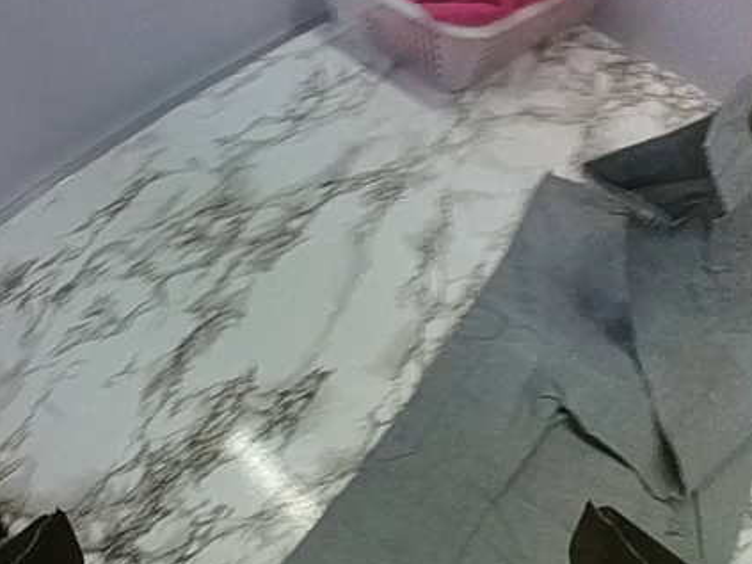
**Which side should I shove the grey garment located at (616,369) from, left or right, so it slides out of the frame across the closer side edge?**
left

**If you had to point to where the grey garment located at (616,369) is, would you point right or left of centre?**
right

